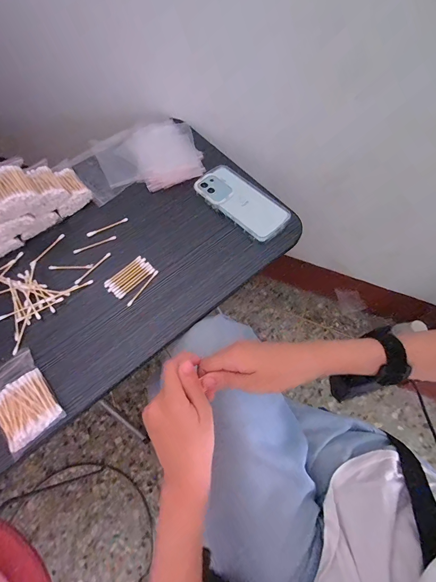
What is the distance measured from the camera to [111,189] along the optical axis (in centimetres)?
53.4

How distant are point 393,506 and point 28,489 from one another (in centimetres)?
81.3

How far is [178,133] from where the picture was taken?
1.864 ft

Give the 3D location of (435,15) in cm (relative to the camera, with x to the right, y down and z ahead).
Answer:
(19.4, -24.6, 27.2)

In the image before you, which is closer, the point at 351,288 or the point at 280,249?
the point at 280,249

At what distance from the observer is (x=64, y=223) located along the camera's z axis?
0.512 metres

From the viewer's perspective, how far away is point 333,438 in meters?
0.426

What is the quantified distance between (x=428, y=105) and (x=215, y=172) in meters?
0.309

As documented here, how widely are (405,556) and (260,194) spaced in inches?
19.54

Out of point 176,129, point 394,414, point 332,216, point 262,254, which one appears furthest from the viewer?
point 394,414

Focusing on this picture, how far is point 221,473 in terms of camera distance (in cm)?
38.1

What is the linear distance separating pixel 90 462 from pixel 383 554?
28.11 inches

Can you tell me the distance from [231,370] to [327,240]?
53.2 centimetres

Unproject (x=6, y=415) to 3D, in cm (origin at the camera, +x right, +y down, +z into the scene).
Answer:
(-25.7, 15.1, 37.0)

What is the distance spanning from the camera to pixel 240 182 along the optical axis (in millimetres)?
524

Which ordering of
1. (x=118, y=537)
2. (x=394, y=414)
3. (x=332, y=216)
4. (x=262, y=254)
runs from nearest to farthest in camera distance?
1. (x=262, y=254)
2. (x=332, y=216)
3. (x=118, y=537)
4. (x=394, y=414)

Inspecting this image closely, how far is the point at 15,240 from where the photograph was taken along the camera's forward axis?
0.484m

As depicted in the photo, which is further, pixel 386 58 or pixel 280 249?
pixel 280 249

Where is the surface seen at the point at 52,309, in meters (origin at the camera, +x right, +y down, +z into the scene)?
(-0.241, 0.027, 0.443)

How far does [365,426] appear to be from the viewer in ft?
1.578

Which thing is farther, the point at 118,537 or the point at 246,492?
the point at 118,537

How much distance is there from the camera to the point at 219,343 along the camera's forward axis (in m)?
0.446

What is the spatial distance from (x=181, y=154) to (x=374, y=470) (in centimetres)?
56.8
